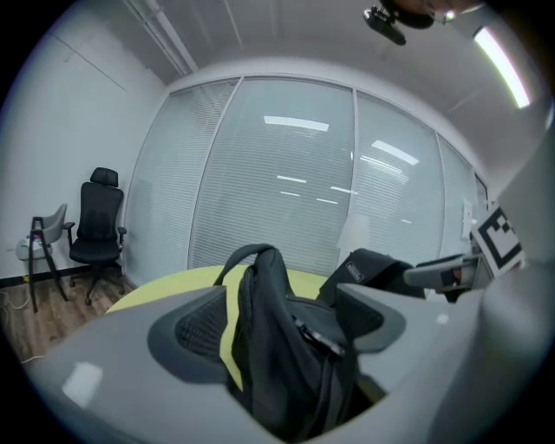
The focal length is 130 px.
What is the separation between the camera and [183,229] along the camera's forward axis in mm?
882

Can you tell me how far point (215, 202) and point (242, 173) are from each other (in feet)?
0.917

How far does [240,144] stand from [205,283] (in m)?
0.930

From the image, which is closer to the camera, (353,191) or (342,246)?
(342,246)

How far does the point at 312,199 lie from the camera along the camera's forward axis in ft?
2.730

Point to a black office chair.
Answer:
[97,229]

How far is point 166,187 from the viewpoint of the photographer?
0.908m

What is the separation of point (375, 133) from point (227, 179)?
4.088ft

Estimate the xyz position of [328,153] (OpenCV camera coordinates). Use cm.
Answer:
(34.8, -48.3, 83.5)

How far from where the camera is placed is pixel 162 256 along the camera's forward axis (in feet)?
2.935

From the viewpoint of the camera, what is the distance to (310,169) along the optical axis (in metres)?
0.840

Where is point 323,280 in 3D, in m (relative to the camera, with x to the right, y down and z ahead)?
(0.262, 0.345, 0.707)

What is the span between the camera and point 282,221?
0.839 m

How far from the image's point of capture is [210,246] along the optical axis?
2.840ft

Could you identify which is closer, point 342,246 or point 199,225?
point 342,246

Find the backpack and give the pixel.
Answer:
[286,363]

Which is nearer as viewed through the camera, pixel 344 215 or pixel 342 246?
pixel 342 246

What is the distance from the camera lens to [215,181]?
2.884 feet

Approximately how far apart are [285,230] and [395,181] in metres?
0.934
